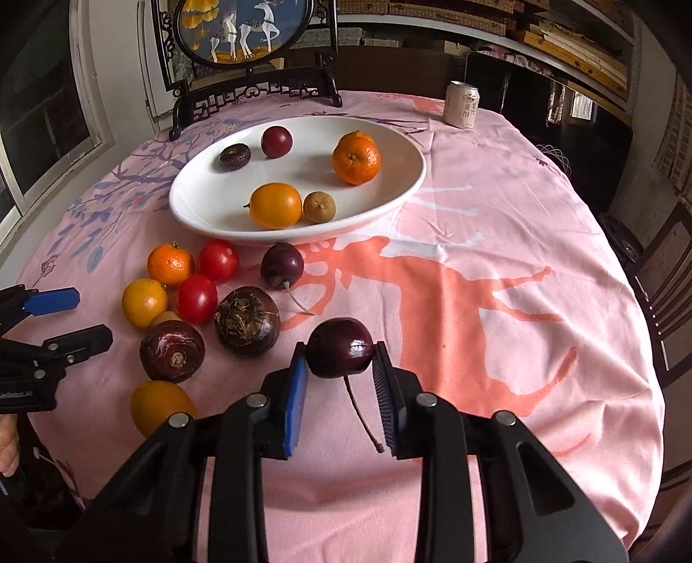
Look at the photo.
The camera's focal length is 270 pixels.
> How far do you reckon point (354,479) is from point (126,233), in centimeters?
31.7 cm
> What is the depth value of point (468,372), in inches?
Depth: 5.2 in.
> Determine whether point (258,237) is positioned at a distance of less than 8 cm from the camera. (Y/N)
N
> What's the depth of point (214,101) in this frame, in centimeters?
46.0 cm.
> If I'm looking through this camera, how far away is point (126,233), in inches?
Somewhere near 8.9 in.
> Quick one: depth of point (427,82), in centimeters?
Estimated at 86.8 cm.
